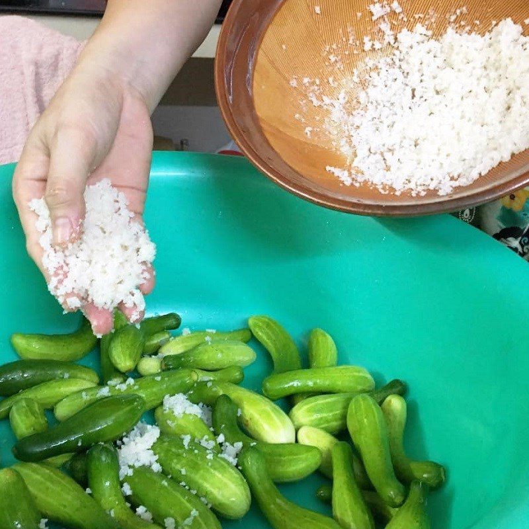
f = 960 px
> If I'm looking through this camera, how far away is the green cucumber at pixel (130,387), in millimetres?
The distance from the camera to the green cucumber at pixel (130,387) is 663mm.
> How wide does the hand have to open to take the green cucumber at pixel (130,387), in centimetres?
A grasp on the green cucumber at pixel (130,387) requires a jaw opening of about 2.4cm.
